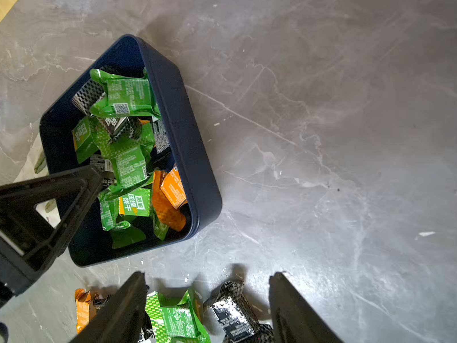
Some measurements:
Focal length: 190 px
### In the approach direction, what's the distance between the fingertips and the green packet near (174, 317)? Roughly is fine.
Roughly 7cm.

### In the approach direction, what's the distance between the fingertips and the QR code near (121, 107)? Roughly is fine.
Roughly 14cm.

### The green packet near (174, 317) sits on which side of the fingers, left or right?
Hmm, left.

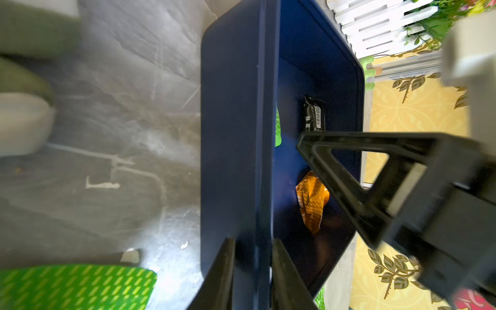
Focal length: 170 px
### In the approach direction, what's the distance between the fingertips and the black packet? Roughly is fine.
Roughly 15cm.

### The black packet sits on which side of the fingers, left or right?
Hmm, right.

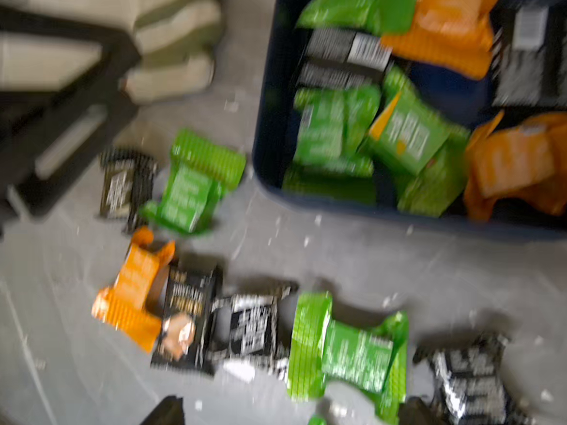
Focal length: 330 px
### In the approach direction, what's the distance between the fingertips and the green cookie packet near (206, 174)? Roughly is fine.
Roughly 19cm.

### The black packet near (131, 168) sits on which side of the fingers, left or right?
Hmm, left.

